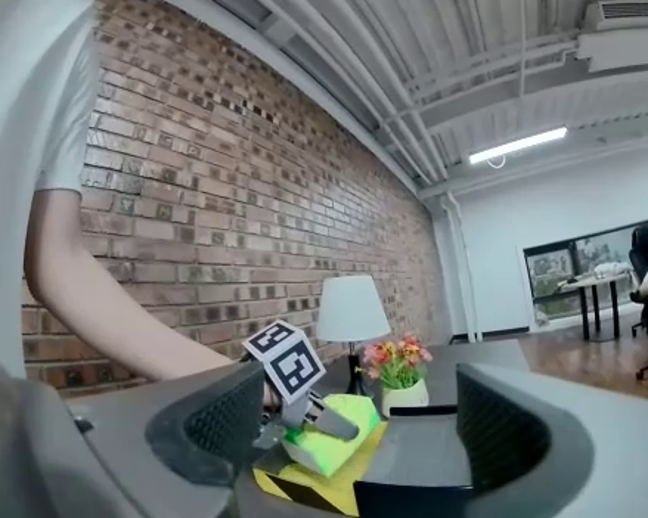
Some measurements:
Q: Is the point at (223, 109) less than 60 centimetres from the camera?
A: No.
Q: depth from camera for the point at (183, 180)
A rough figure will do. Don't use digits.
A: Sixty-five centimetres.
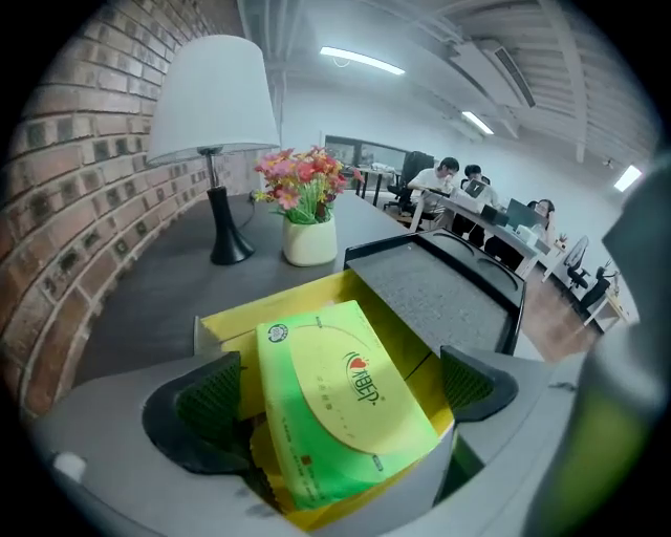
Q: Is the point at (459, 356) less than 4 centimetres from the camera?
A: No.
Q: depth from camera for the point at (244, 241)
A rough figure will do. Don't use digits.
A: Twenty-nine centimetres.
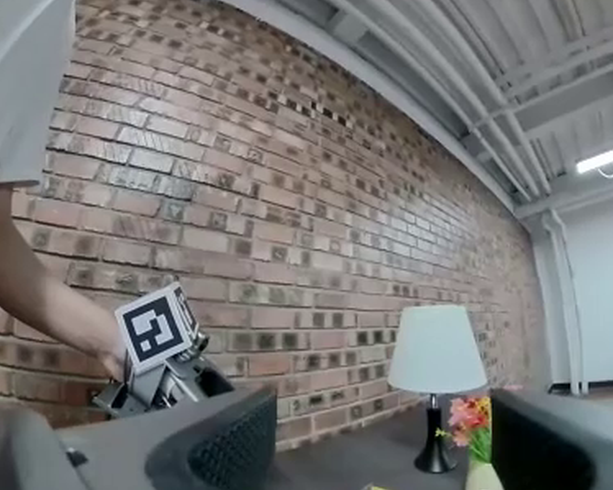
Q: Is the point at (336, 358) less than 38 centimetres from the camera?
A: No.
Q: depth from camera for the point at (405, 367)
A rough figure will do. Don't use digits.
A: Forty-one centimetres.
